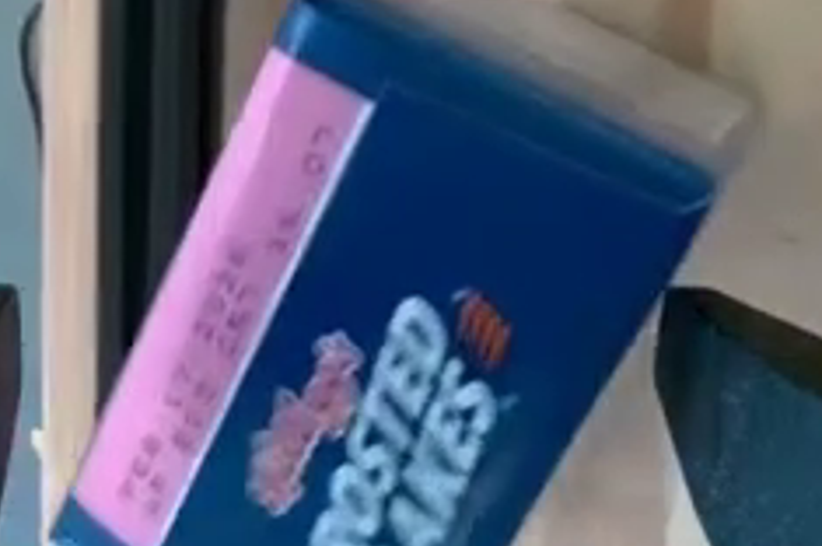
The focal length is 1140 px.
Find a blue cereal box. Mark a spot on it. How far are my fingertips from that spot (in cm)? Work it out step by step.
Where the fingertips would meet: at (358, 344), depth ≈ 11.0 cm
Blue cereal box: at (473, 155), depth ≈ 10.2 cm
Forward = object depth - fingertip depth = 10.2 - 11.0 = -0.8 cm
Right of the fingertips ≈ 1.0 cm
Down from the fingertips ≈ -1.8 cm
Distance = √(forward² + right² + down²) = √((-0.8)² + 1.0² + (-1.8)²) = 2.2 cm
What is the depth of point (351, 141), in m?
0.11
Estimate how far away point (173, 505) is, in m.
0.12
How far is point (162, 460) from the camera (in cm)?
11.6
